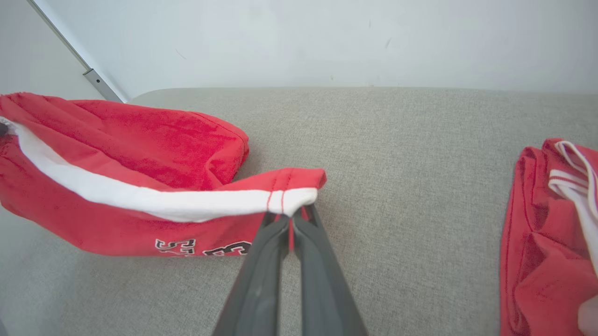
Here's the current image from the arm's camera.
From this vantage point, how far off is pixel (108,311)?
Estimated at 7.8 in.
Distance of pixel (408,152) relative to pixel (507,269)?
Roughly 4.5 in.
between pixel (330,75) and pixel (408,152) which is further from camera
The more distant is pixel (330,75).
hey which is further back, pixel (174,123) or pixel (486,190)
Pixel (174,123) lies farther out.
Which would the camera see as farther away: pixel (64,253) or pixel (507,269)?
Pixel (64,253), by depth.
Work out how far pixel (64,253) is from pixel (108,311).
About 5.0 in.
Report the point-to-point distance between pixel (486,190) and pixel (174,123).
Roughly 11.0 in.
